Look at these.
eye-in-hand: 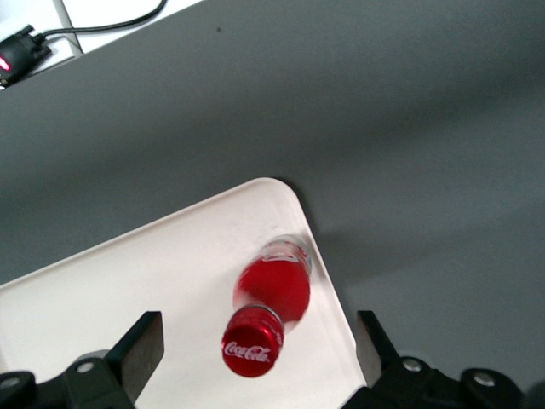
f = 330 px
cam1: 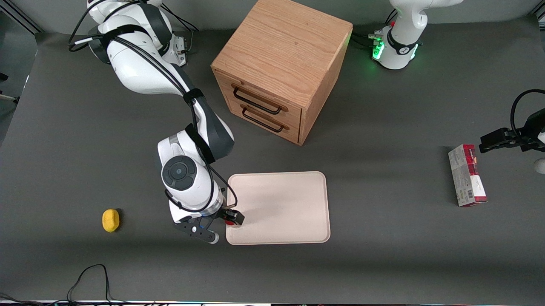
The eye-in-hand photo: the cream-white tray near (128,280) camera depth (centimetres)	33
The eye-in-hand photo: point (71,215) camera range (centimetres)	34
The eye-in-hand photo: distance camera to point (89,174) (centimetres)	33
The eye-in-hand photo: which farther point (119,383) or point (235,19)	point (235,19)
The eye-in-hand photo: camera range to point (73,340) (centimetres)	34
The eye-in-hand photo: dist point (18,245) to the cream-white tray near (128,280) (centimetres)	12
